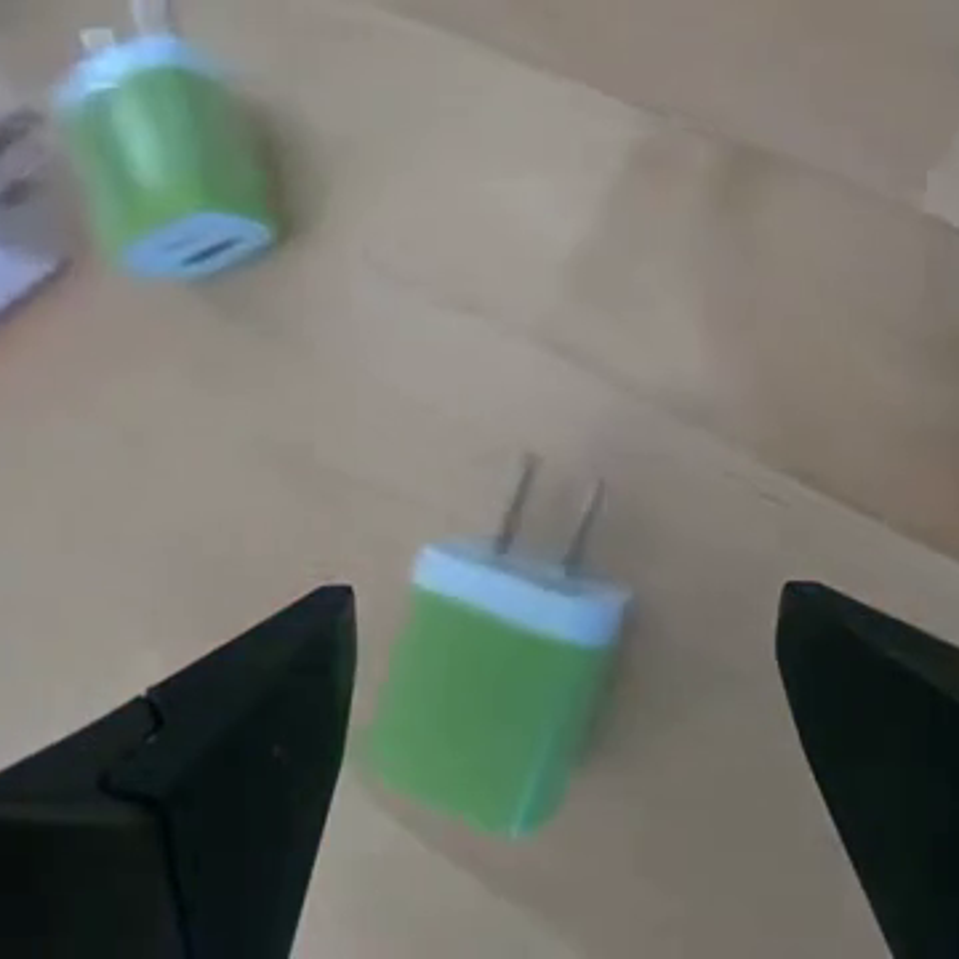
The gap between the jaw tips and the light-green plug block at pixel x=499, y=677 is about 28 millimetres.
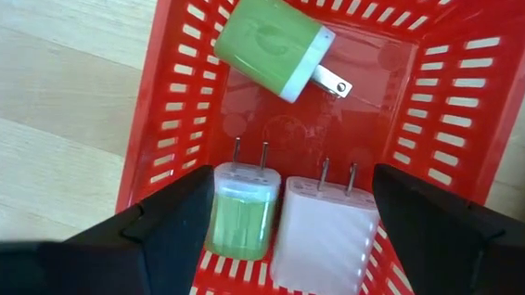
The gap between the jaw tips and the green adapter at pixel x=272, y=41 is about 51 millimetres.
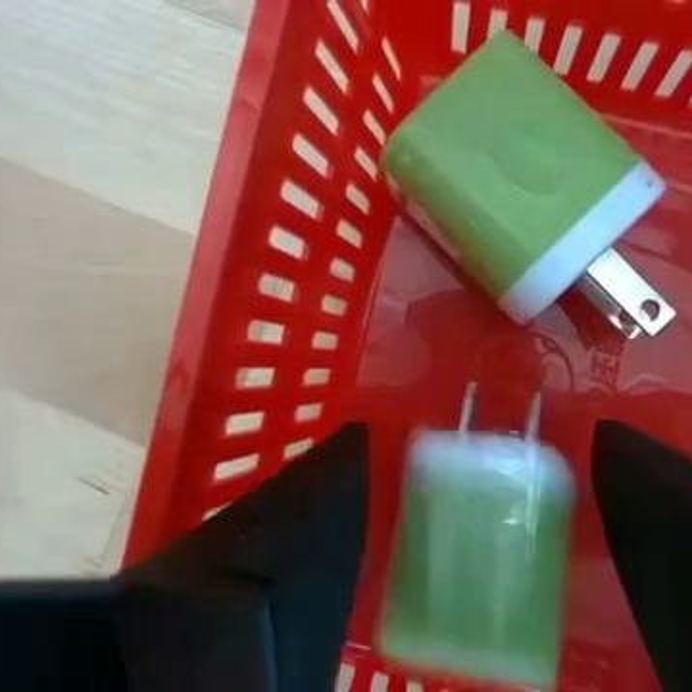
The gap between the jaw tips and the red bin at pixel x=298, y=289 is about 43 millimetres.
